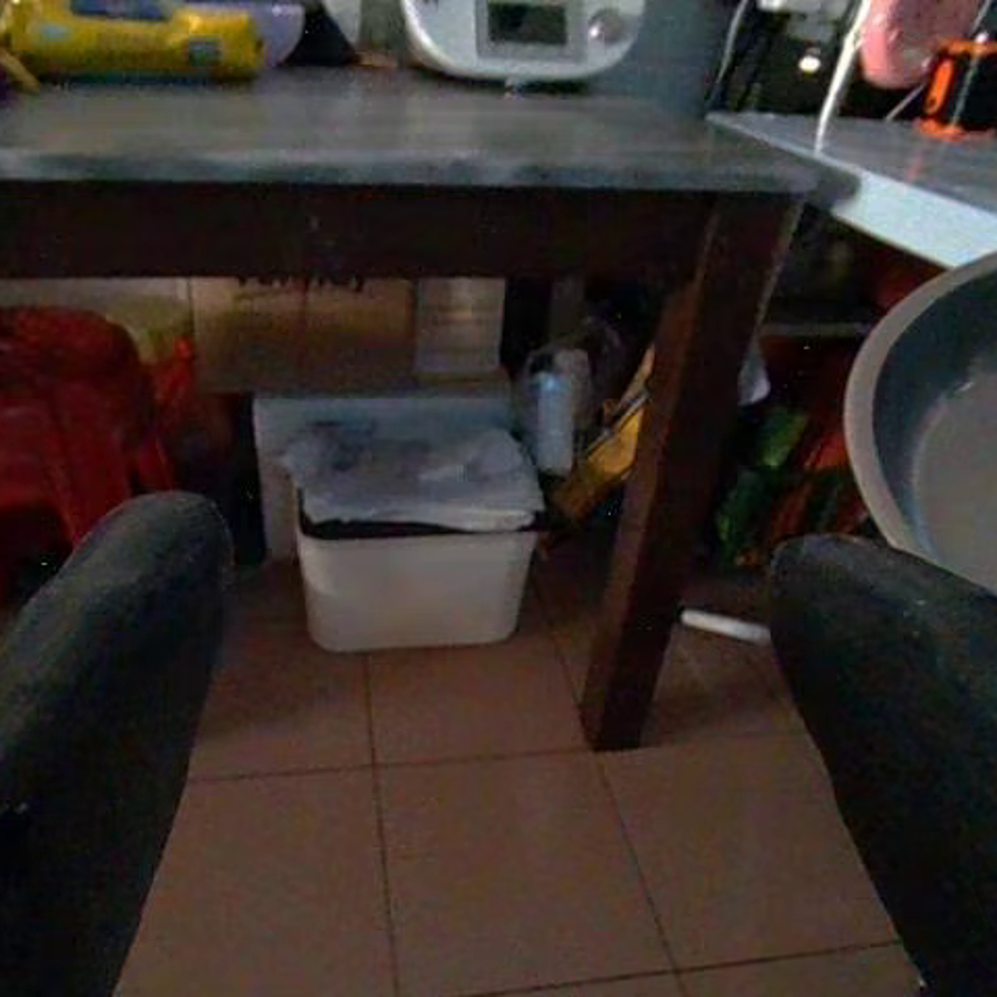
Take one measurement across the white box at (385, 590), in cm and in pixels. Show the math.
Physical size ≈ 29.0 cm
Opposite edges: (305, 589), (523, 593)
Size in the image = √((523 − 305)² + (593 − 589)²) = 218 px
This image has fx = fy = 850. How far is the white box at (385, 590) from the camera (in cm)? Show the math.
Distance = focal length × physical size ÷ size in the image = 850 × 29.0 ÷ 218 = 113.1 cm
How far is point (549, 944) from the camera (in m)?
0.863
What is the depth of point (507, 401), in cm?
120.8
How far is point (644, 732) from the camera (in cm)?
108.6
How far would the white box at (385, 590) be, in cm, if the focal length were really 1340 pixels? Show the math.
Distance = focal length × physical size ÷ size in the image = 1340 × 29.0 ÷ 218 = 178.3 cm
